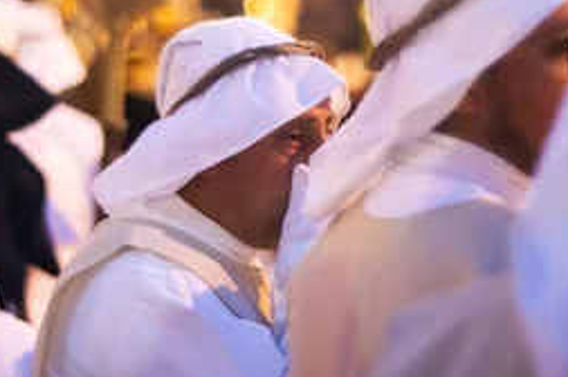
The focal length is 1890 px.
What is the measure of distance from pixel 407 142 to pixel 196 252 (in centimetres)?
82

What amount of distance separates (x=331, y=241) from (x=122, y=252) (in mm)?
702

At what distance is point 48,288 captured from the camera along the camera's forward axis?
596cm

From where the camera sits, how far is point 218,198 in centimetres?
351

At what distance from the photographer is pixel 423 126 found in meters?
2.67

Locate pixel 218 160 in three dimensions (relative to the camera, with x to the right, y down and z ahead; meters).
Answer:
(-0.12, -0.05, 3.46)

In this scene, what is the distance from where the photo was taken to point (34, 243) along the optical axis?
536cm

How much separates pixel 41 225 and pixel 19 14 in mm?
1166

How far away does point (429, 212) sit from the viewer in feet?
8.32

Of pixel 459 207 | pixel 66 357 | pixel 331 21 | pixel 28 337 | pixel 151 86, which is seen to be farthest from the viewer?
pixel 331 21

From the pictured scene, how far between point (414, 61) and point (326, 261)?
1.02 feet

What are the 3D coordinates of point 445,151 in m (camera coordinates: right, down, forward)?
(0.23, -0.05, 2.65)

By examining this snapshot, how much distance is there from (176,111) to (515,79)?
1.05 m

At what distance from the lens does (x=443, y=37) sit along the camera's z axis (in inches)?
105

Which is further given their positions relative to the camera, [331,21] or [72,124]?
[331,21]

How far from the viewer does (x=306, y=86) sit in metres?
3.59

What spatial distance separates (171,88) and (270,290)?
1.73 ft

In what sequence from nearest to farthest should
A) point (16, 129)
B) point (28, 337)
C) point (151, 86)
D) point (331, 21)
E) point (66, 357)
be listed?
point (66, 357)
point (28, 337)
point (16, 129)
point (151, 86)
point (331, 21)

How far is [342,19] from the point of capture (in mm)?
9009

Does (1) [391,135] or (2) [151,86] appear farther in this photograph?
(2) [151,86]

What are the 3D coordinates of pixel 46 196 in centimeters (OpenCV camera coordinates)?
(-70, 2, 553)

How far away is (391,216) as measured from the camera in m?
2.60
